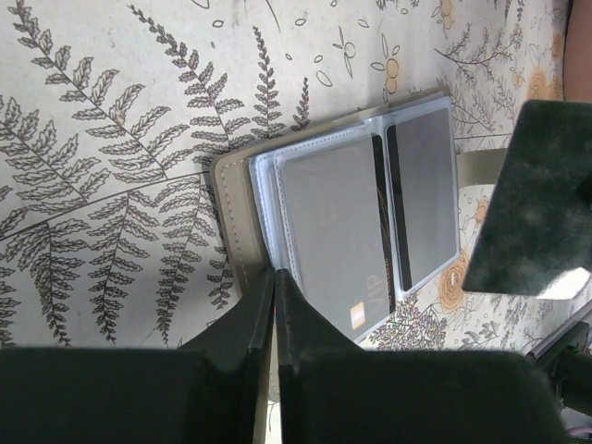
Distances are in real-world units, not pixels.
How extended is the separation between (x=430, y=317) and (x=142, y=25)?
8.69 inches

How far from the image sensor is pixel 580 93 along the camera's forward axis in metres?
0.348

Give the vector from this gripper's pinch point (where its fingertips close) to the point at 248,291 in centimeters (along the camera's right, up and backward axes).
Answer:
(-0.6, 0.0, 3.2)

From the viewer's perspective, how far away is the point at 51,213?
10.3 cm

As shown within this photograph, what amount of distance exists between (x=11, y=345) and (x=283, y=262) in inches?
3.34

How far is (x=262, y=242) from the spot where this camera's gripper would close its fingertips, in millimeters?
15

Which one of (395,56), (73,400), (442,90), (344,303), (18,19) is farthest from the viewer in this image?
(442,90)

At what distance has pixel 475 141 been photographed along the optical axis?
261 millimetres

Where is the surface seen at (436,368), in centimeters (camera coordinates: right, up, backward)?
(1.2, -1.2, -3.3)

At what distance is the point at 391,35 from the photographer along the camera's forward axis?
19.0 centimetres

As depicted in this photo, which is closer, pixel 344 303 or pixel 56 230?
pixel 56 230

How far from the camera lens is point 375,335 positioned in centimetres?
21.1

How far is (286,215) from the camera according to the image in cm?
14.3

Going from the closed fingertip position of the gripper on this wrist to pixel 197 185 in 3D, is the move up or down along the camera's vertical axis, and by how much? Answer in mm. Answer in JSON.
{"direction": "up", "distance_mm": 32}

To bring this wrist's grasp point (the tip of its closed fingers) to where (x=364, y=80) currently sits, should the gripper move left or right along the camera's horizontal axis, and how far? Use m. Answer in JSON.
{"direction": "right", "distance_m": 0.039}

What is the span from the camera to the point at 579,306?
51.1cm

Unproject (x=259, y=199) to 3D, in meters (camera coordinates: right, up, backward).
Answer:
(-0.013, 0.008, -0.136)

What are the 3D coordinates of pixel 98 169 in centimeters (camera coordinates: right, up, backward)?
(-5.5, 1.5, -10.9)

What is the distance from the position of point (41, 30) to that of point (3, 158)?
0.110 feet

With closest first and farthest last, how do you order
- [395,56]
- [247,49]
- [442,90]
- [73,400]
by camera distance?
[73,400] → [247,49] → [395,56] → [442,90]

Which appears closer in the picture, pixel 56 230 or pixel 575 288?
pixel 56 230

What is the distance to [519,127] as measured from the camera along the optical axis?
0.484 feet

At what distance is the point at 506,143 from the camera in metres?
0.294

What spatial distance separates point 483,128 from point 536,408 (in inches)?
10.55

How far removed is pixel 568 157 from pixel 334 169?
0.288 ft

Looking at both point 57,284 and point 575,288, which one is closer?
point 57,284

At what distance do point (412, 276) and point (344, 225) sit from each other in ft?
0.210
